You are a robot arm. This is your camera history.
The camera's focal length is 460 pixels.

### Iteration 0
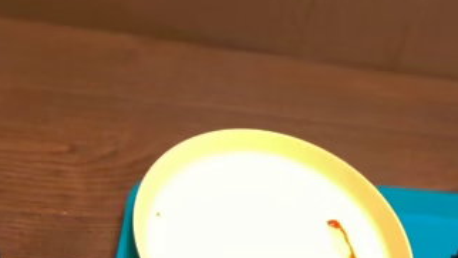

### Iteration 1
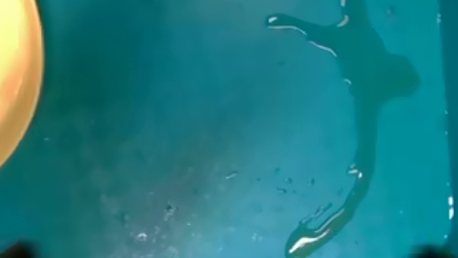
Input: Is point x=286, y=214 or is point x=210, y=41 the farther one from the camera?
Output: point x=286, y=214
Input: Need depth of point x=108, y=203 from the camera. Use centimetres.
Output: roughly 26.9 cm
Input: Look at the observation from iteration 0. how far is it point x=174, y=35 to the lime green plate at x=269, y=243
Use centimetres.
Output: roughly 36.4 cm
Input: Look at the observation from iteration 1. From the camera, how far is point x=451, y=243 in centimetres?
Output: roughly 31.1 cm
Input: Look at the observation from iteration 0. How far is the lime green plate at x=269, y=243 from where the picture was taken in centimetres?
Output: roughly 33.1 cm
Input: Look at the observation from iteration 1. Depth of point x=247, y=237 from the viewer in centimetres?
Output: roughly 28.9 cm
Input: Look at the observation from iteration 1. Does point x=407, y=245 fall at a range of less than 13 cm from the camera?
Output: nope
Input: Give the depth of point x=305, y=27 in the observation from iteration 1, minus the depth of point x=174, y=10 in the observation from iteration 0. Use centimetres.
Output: -34.2 cm
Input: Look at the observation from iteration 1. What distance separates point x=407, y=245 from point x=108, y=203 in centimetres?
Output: roughly 19.4 cm
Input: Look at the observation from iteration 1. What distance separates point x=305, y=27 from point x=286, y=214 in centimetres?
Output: roughly 11.4 cm
